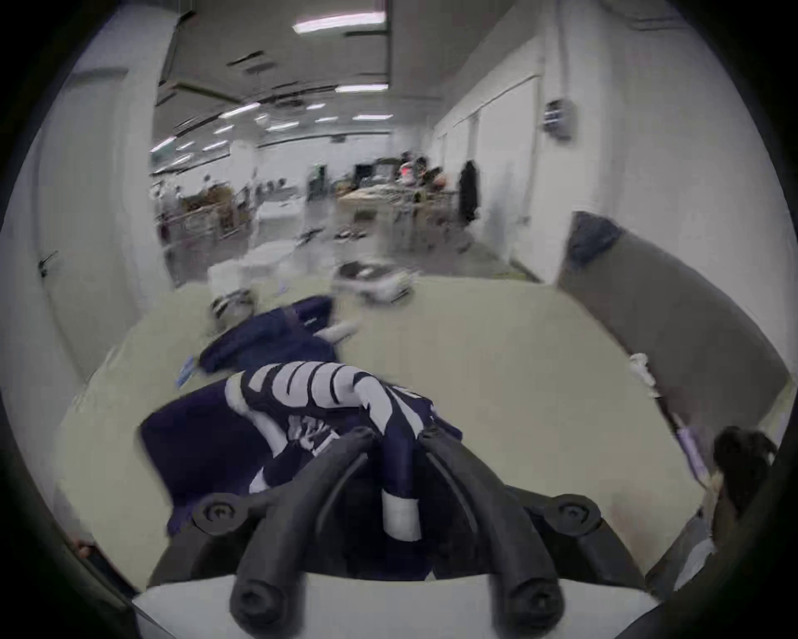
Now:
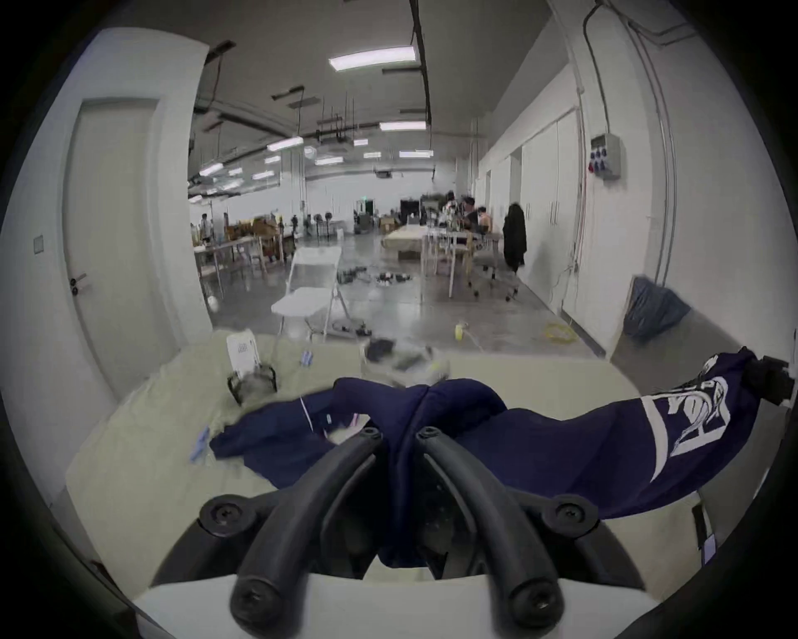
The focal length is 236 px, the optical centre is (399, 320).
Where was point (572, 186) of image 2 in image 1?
[526, 145]
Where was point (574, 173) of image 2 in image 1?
[528, 134]
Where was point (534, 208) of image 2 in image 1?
[487, 168]
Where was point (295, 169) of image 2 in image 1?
[248, 137]
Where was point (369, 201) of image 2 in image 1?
[322, 166]
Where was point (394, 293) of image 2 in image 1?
[352, 248]
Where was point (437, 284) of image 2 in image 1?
[393, 239]
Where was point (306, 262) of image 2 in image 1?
[271, 215]
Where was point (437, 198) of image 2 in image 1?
[392, 161]
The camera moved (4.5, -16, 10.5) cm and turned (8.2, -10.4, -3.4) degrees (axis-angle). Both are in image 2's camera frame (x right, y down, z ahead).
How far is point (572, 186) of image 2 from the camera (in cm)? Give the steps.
In image 1: (526, 145)
Lens distortion: too large to triangulate
Depth ≈ 174.6 cm
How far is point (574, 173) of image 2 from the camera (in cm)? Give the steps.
In image 1: (528, 134)
Lens distortion: too large to triangulate
Depth ≈ 166.6 cm
